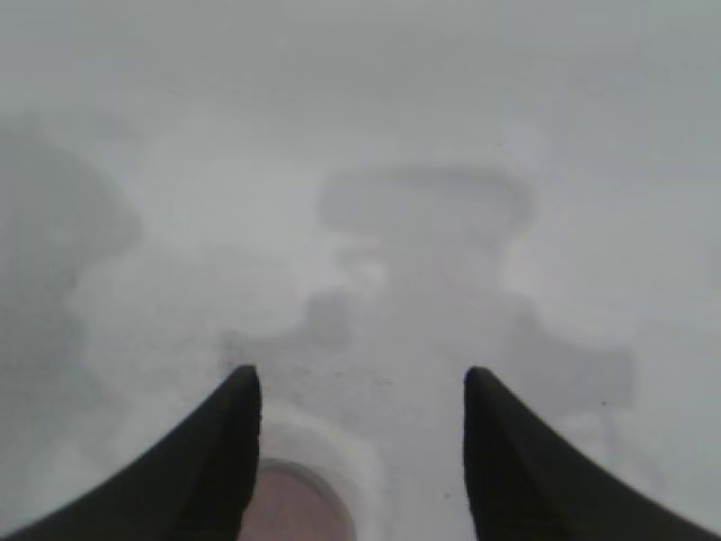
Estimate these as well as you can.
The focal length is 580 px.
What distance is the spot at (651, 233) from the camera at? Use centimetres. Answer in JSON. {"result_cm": 22}
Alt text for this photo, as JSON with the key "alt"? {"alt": "Two dark gripper fingers above a mottled grey and white surface, with a round pinkish shape at the bottom edge"}
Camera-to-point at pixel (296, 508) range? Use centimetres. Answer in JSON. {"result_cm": 21}
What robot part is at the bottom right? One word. Gripper
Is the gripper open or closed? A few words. It is open.
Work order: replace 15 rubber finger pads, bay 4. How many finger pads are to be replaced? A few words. 15 finger pads
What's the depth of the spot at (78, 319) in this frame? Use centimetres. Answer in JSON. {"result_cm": 25}
